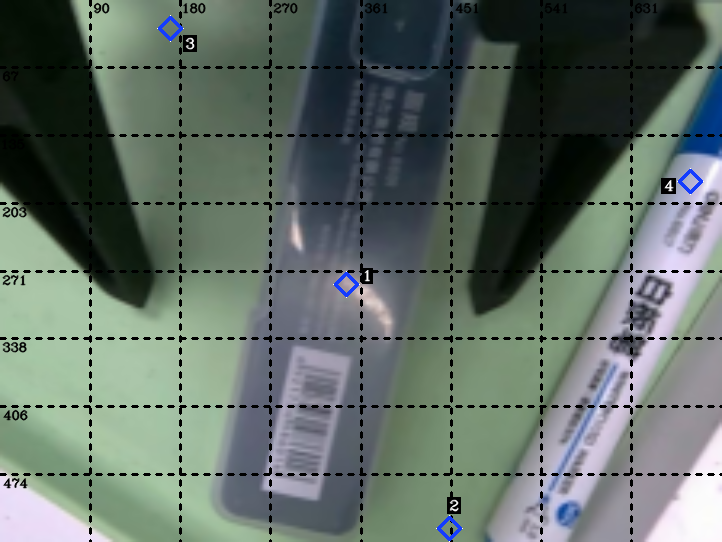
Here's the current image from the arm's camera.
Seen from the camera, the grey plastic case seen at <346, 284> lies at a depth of 4 inches.
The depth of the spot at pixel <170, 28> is 5 inches.
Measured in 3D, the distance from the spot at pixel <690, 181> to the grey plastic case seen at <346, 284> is 3 inches.
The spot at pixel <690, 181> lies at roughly 4 inches from the camera.
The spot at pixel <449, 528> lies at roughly 5 inches from the camera.
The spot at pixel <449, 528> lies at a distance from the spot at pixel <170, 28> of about 6 inches.
